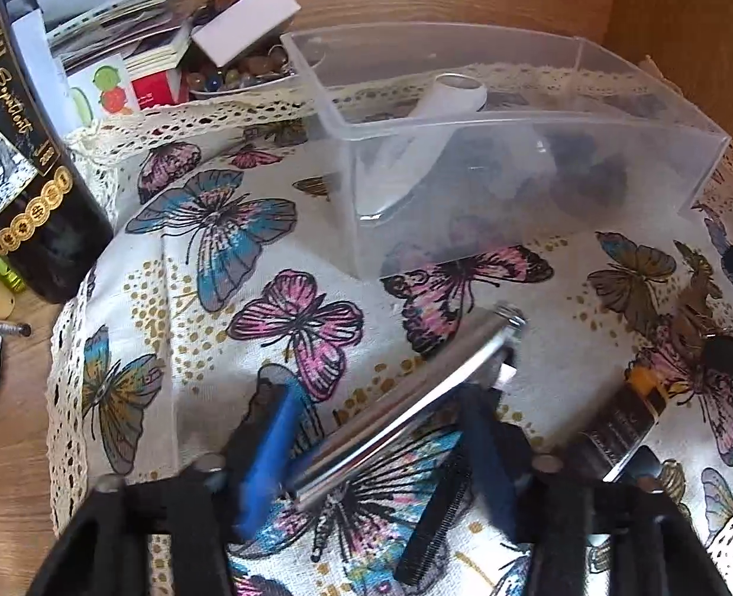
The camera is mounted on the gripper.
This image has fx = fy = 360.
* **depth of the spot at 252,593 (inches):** 3
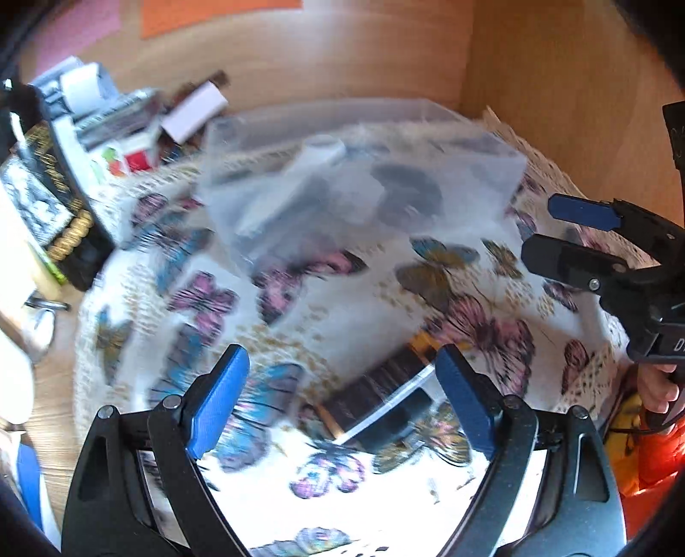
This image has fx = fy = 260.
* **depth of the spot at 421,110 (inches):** 11
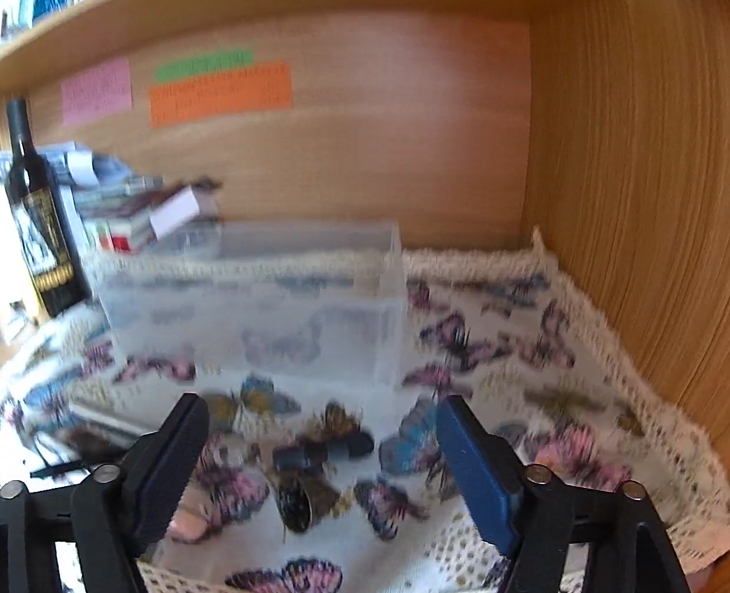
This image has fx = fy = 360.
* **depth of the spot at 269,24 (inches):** 14
